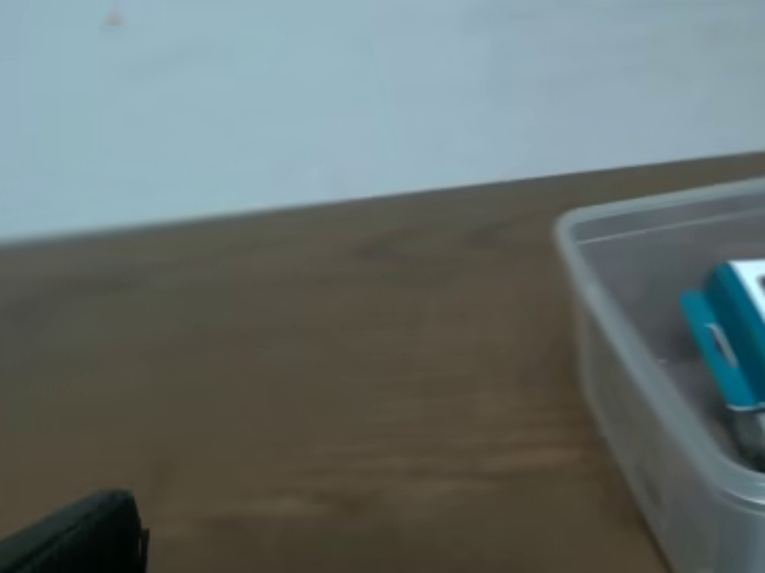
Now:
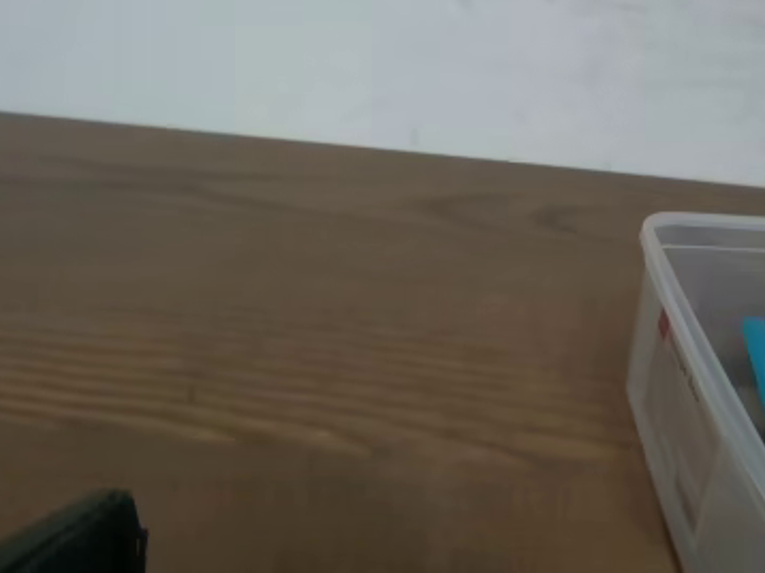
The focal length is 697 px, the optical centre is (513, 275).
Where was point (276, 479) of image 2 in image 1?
[252, 558]
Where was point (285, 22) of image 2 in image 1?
[184, 101]
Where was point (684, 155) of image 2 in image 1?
[605, 144]
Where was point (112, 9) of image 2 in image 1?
[7, 125]
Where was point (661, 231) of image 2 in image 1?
[575, 230]
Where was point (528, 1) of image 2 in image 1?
[417, 30]
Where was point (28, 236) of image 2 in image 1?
out of view
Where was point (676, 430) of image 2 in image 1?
[627, 419]
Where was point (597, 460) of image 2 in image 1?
[566, 464]
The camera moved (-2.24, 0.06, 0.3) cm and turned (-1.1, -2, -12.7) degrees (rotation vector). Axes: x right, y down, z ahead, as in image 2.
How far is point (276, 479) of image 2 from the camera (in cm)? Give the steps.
Match in image 1: (252, 558)
Lens distortion: small
Corrected for the turn = (252, 558) rotated by (1.1, 2, 12.7) degrees = (228, 479)
Shift in x = 228 - 276 = -48 px
Pixels from centre = 228 - 513 = -285 px
Depth = (focal length * move right - pixels from centre * move ahead) / shift = (697 * (-2.24) - (-285) * 0.3) / (-48) = (-1561.28 - (-85.5)) / (-48) = -1475.78 / (-48) = 30.7 cm
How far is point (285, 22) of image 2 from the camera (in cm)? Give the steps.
Match in image 1: (184, 101)
Lens distortion: small
Corrected for the turn = (184, 101) rotated by (1.1, 2, 12.7) degrees = (258, 24)
Shift in x = 258 - 285 = -27 px
Pixels from centre = 258 - 513 = -255 px
Depth = (focal length * move right - pixels from centre * move ahead) / shift = (697 * (-2.24) - (-255) * 0.3) / (-27) = (-1561.28 - (-76.5)) / (-27) = -1484.78 / (-27) = 55.0 cm
